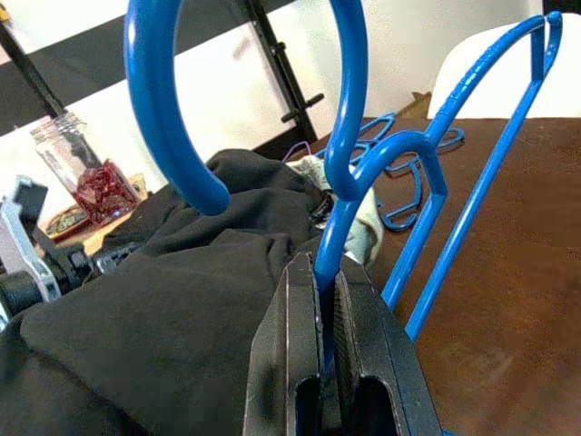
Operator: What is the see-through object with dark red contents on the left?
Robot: It is a clear jar.
Operator: Estimate the distance between the camera and point <422, 388>. [mm] A rough figure will do.
Robot: Around 65 millimetres
Operator: Estimate the camera's range to the blue rod at <339, 236>. [mm] A rough figure will do.
Robot: Around 93 millimetres
Operator: Given 100 millimetres, is point <185, 143> nearer the camera than that?
Robot: Yes
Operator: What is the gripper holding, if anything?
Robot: A blue hanger
Operator: camera to point <313, 400> distance pls
[mm] A rough figure will do.
Robot: Around 64 millimetres
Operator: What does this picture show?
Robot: A dark gripper holds a blue hanger over a brown tabletop, with black fabric, more blue hangers and a jar with something red in it nearby.
